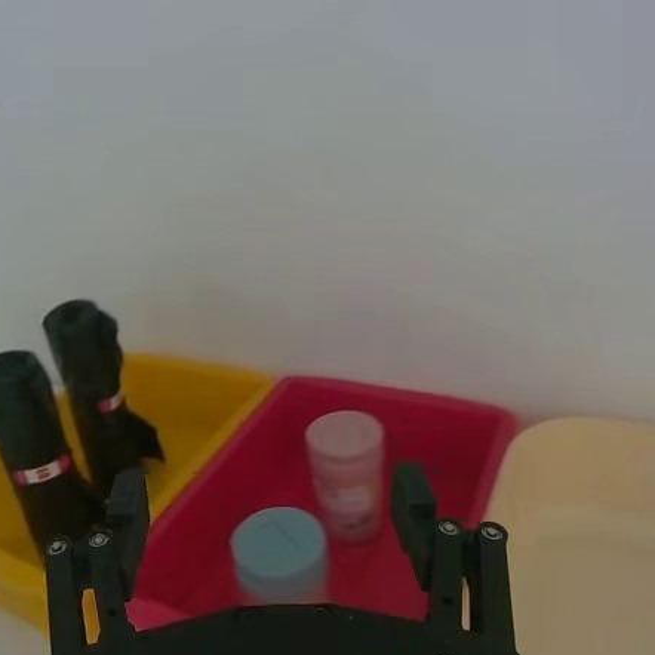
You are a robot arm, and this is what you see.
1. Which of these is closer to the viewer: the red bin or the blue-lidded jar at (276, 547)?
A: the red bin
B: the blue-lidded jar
B
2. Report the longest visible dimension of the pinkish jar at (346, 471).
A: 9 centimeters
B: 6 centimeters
A
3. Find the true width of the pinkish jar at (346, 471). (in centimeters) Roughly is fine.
5 centimeters
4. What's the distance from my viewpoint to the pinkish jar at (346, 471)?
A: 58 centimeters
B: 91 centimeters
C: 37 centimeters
C
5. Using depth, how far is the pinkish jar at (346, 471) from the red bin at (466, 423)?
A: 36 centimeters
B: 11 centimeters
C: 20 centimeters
B
